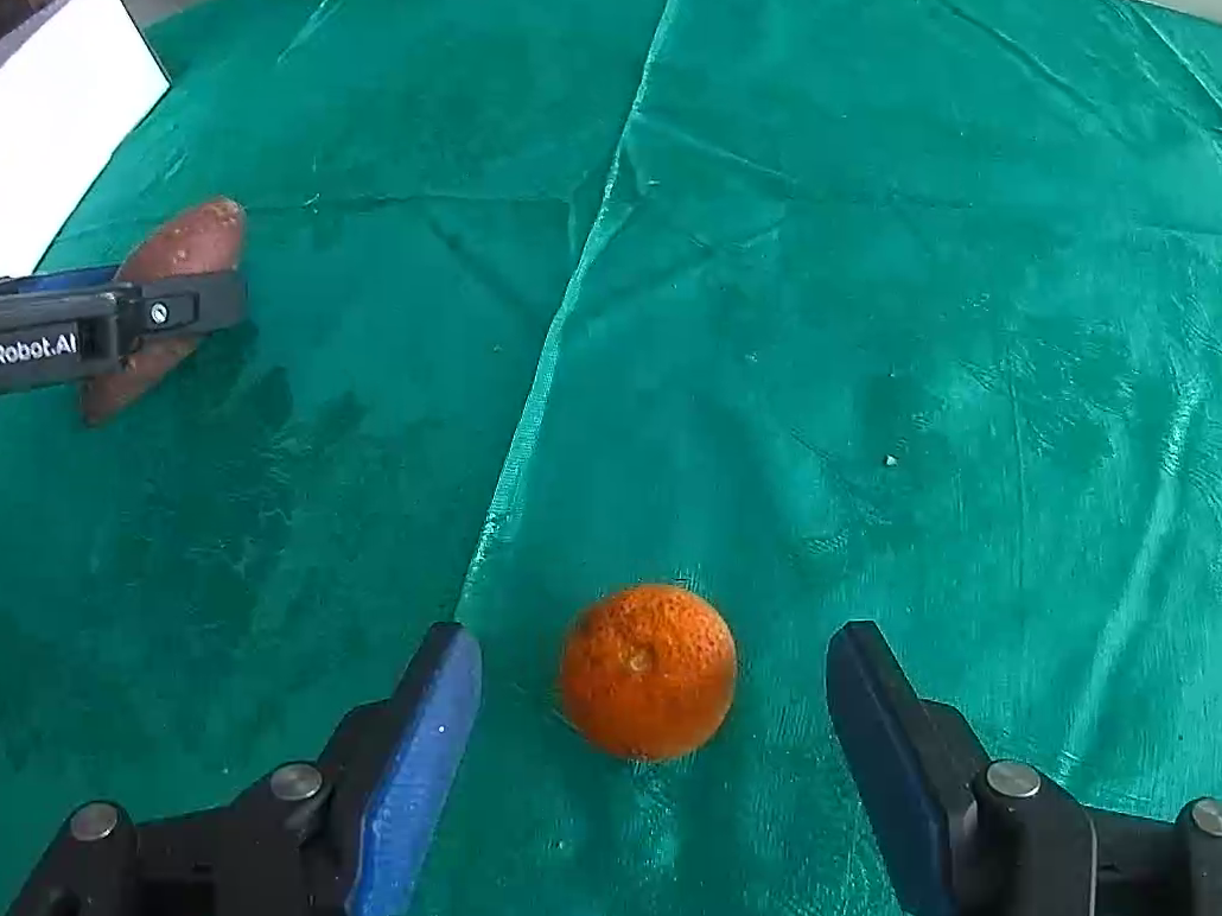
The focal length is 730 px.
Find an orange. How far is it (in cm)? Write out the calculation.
Pixel: (648, 669)
Endpoints: (560, 672), (736, 672)
Apparent span = 736 − 560 = 176 px
Actual span ≈ 3.0 cm
Depth = focal length × actual span / apparent span = 730 × 3.0 / 176 = 12.4 cm
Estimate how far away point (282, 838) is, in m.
0.063
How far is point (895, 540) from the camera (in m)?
0.145
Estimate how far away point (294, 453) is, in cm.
18.2
